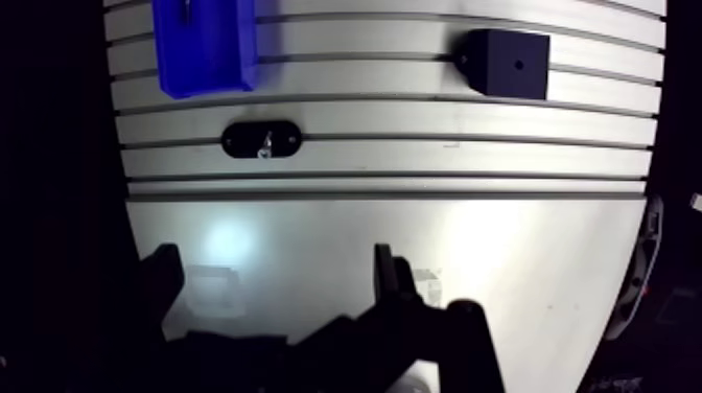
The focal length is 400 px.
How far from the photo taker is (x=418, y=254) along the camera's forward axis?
54.8cm

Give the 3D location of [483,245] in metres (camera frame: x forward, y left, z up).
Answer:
(0.541, -0.192, -0.053)

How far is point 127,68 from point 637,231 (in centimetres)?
80.1

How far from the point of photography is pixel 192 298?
58.7cm

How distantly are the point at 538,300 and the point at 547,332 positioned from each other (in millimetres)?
84

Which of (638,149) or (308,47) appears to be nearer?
(308,47)

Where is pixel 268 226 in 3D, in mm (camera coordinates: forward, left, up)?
(535, 105, -26)

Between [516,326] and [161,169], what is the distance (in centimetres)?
60.1

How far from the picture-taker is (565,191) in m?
0.514

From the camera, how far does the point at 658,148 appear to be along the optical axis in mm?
1441

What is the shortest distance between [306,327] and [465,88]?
1.377 feet

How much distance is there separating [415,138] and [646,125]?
0.363 metres

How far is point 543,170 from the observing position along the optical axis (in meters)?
0.502

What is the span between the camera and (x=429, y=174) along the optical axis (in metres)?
0.516

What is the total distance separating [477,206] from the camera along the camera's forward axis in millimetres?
516

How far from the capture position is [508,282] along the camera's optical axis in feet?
1.853

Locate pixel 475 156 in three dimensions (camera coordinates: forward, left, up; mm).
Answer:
(499, -167, 66)

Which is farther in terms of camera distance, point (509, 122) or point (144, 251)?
point (144, 251)

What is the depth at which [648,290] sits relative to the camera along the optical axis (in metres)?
1.766

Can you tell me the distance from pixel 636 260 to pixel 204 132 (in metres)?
0.701

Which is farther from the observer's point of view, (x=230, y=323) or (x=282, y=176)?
(x=230, y=323)
